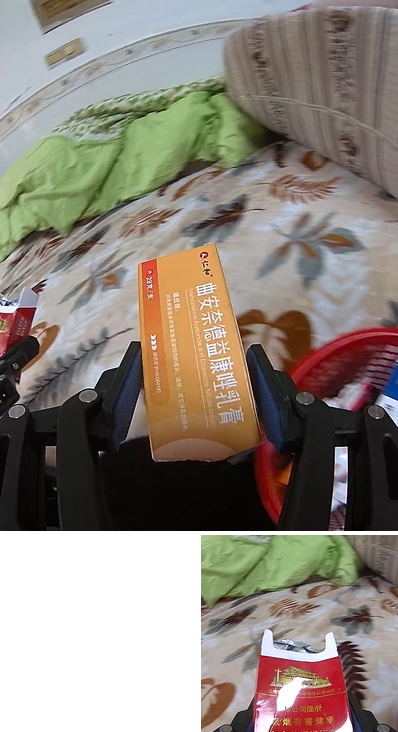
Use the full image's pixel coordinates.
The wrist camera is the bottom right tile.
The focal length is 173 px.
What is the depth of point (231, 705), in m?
0.24
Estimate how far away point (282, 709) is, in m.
0.09
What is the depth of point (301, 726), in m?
0.09
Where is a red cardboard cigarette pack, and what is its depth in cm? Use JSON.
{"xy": [302, 702], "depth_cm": 9.3}
